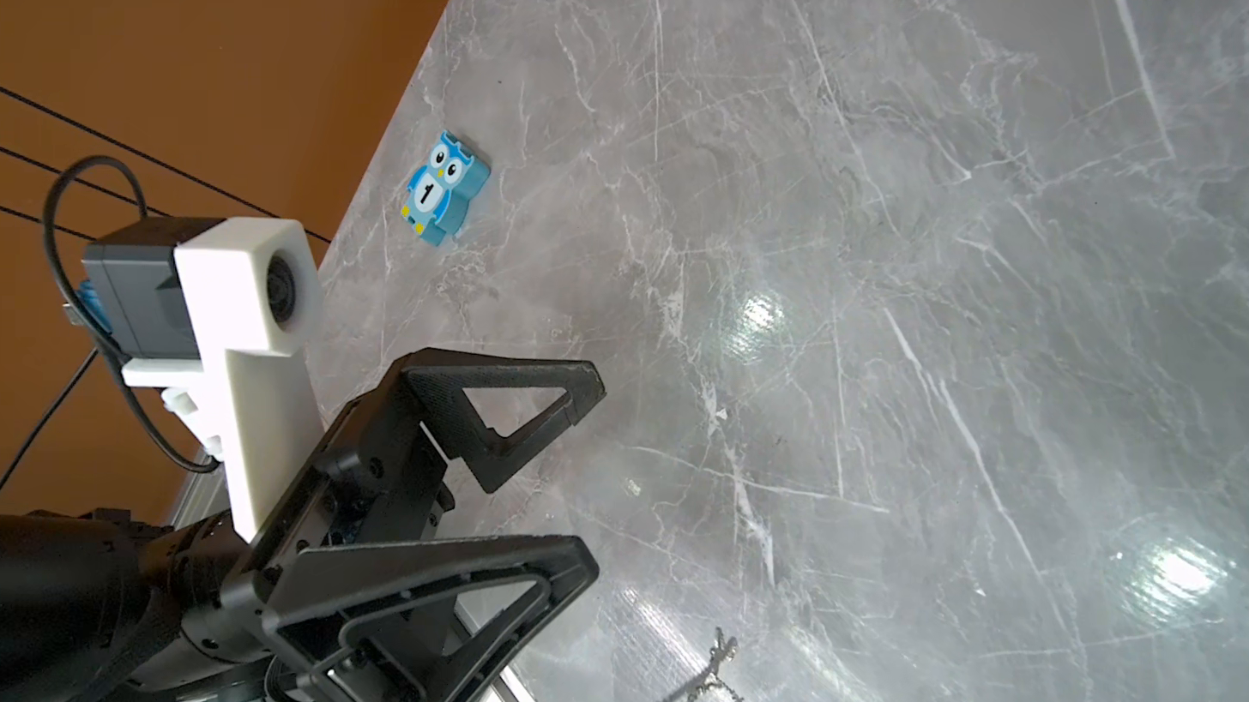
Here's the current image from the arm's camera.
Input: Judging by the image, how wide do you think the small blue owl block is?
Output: My estimate is 70 mm.
